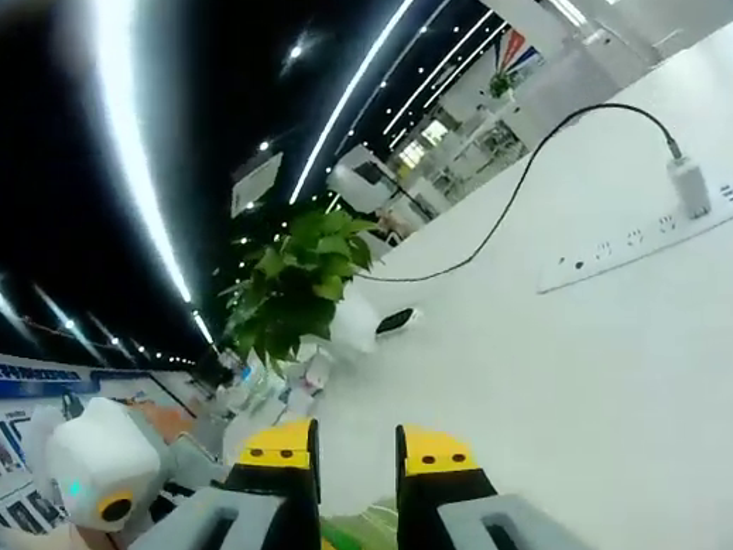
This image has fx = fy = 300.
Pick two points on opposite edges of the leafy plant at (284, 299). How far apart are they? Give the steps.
True size ≈ 31.5 cm
Edge pixels: (256, 350), (335, 210)
Size in pixels = √((335 - 256)² + (350 - 210)²) = 161 px
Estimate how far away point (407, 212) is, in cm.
434.3
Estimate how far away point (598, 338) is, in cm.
19.1
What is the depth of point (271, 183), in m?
4.240
